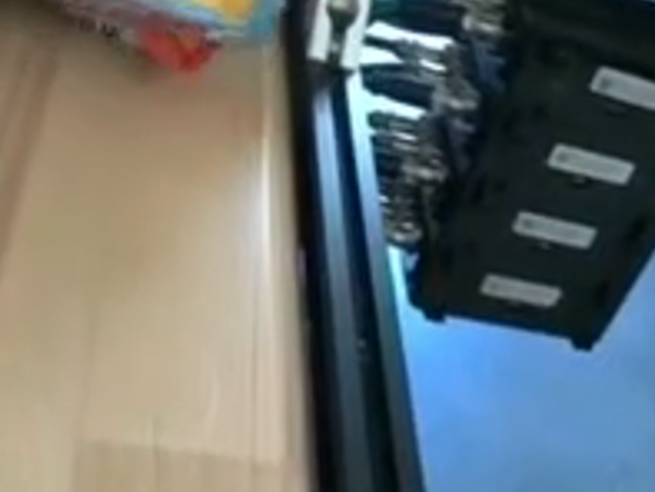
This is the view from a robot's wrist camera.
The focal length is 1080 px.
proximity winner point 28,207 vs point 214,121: Point 28,207.
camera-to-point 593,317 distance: 0.60 metres.
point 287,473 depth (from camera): 0.24 metres.
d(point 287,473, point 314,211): 0.10 metres.
